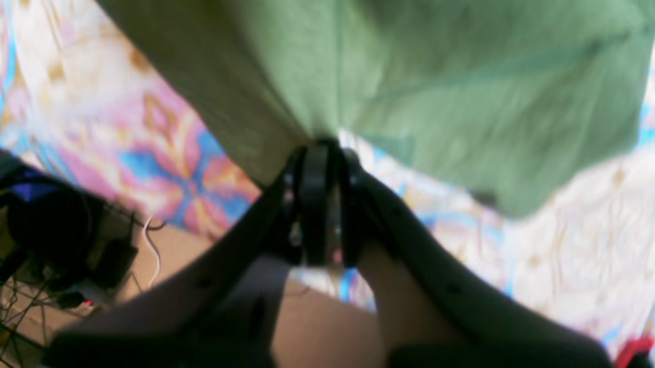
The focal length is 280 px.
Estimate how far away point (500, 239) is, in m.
0.130
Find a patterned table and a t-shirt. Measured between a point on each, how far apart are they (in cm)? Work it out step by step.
Patterned table: pixel (178, 169), depth ≈ 11.1 cm
T-shirt: pixel (434, 77), depth ≈ 10.3 cm
Gap across the image ≈ 10.4 cm
Depth gap = 11.1 - 10.3 = 0.8 cm
Straight-line distance = sqrt(gap across the image^2 + depth gap^2) = sqrt(10.4^2 + 0.8^2) = 10.4 cm
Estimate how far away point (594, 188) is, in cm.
12.1
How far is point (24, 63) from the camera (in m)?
0.094
